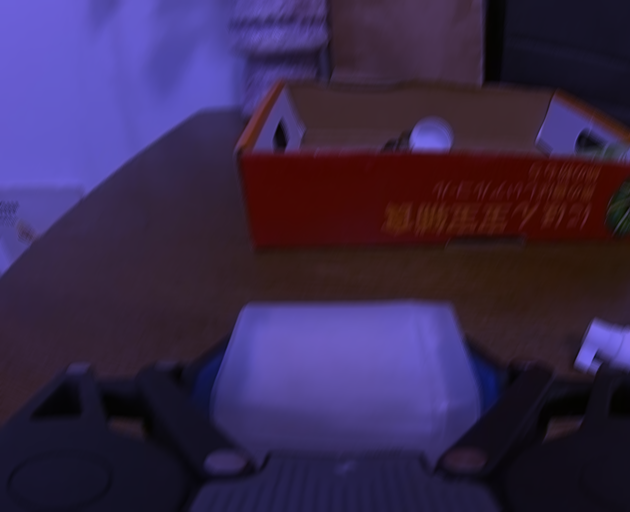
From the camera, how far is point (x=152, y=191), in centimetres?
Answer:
about 36.5 centimeters
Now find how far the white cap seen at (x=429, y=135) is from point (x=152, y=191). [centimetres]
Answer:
about 27.5 centimeters
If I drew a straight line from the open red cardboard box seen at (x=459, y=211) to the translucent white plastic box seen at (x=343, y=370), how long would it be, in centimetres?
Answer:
about 17.7 centimeters
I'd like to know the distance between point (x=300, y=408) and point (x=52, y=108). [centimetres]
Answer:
about 87.7 centimeters
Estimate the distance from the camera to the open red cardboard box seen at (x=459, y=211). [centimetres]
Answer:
about 25.0 centimeters
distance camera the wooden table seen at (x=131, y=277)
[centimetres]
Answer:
about 25.9 centimeters
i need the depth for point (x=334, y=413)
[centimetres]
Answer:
about 9.7 centimeters
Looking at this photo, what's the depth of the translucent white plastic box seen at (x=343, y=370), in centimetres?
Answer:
about 10.7 centimeters
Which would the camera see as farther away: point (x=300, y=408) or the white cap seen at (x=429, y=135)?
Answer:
the white cap seen at (x=429, y=135)
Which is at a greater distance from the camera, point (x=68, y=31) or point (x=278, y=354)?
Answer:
point (x=68, y=31)
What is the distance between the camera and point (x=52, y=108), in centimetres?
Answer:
about 68.8 centimeters
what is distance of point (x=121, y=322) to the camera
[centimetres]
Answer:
about 22.2 centimeters
